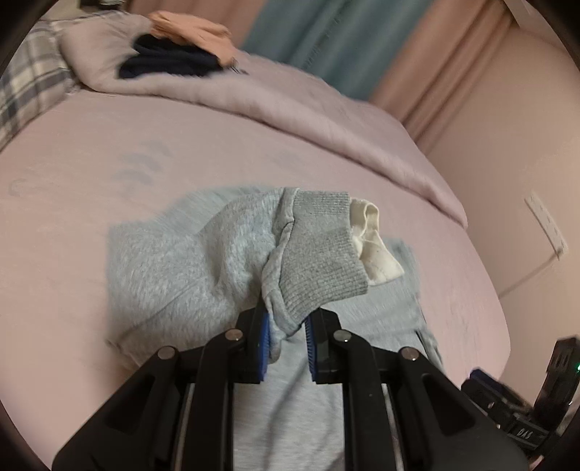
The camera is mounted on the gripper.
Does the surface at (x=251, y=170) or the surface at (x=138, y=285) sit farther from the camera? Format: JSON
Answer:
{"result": "surface at (x=251, y=170)"}
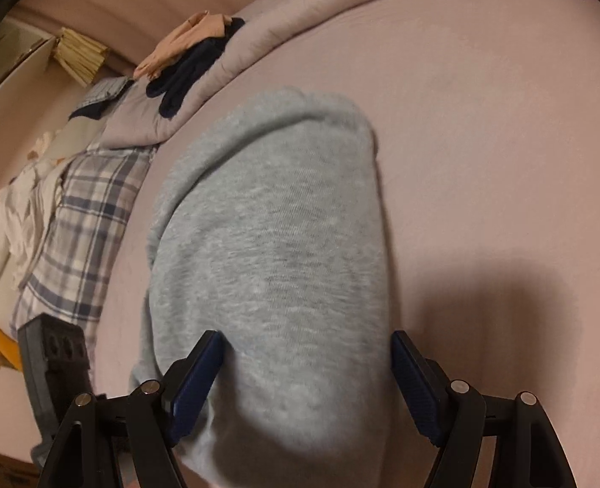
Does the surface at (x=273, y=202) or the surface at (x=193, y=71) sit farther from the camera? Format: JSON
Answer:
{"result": "surface at (x=193, y=71)"}
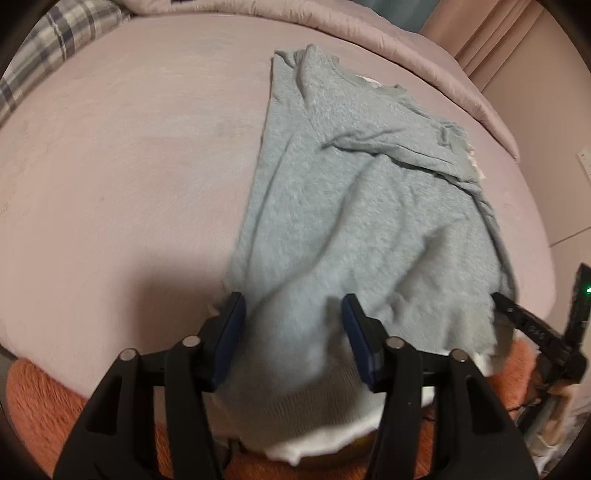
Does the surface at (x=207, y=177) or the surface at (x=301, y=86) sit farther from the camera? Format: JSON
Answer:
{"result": "surface at (x=301, y=86)"}
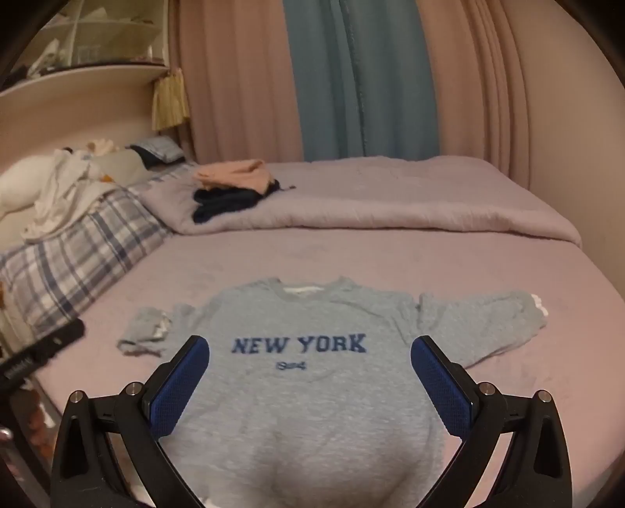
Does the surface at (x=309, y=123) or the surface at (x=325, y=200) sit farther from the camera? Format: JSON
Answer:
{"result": "surface at (x=309, y=123)"}
